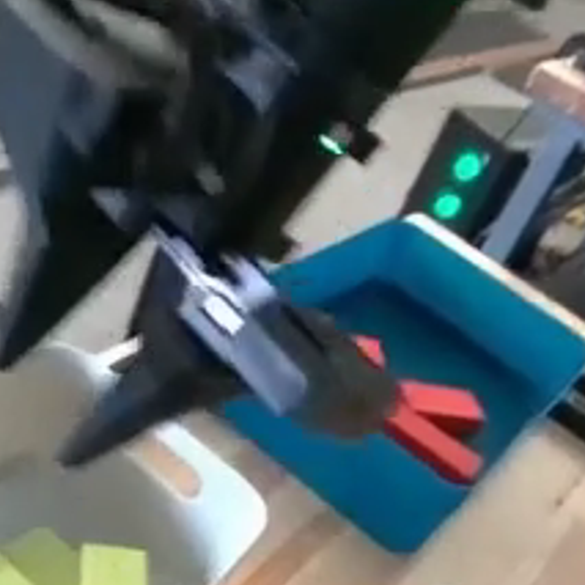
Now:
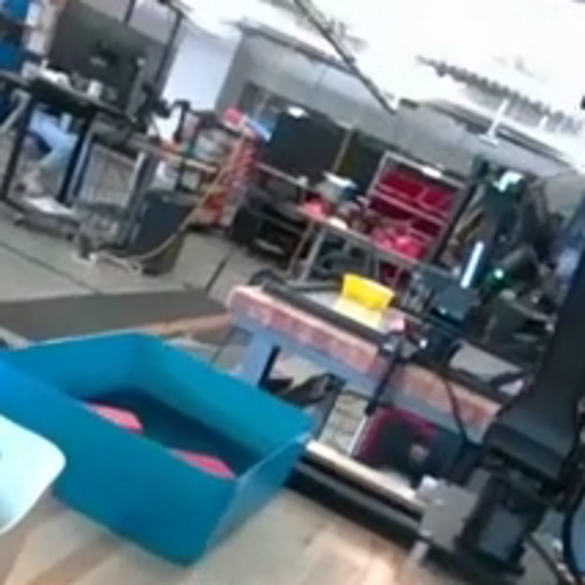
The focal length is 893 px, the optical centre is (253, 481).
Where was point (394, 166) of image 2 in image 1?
out of view
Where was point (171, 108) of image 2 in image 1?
out of view
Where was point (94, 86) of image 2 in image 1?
out of view
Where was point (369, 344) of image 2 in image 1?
out of view
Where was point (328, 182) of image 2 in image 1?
out of view
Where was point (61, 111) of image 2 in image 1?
out of view
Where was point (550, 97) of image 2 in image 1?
out of view
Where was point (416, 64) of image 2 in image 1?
out of view
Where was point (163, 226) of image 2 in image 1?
out of view
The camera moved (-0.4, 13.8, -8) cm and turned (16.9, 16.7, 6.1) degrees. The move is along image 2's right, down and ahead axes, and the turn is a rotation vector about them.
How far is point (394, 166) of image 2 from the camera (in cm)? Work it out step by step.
Match in image 1: out of view, so can't triangulate
Depth by eye ≈ 451.2 cm
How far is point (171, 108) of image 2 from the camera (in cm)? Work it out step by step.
Match in image 1: out of view, so can't triangulate
Depth by eye ≈ 481.5 cm
